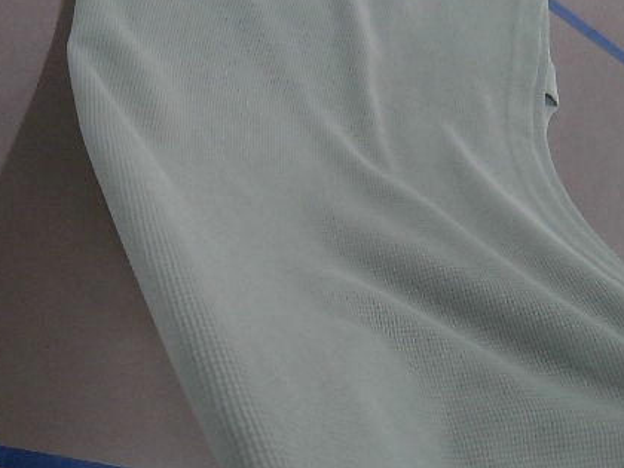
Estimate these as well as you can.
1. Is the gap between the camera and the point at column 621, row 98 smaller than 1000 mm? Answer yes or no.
yes
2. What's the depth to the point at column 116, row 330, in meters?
0.349 m or so.
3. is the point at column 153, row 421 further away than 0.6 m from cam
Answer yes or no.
no
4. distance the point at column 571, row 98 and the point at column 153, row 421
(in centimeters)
approx 39.8 cm
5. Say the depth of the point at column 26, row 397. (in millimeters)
323 mm, roughly.
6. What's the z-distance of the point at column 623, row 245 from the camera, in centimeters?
Roughly 57.4 cm.
